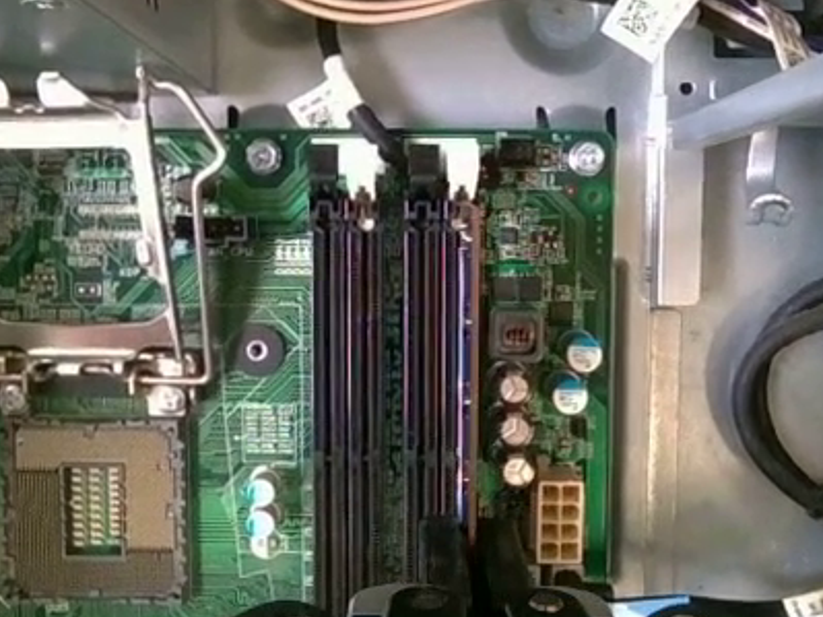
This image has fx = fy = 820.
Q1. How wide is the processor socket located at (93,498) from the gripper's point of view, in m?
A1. 0.039 m

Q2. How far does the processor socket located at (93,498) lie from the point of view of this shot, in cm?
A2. 18.5 cm

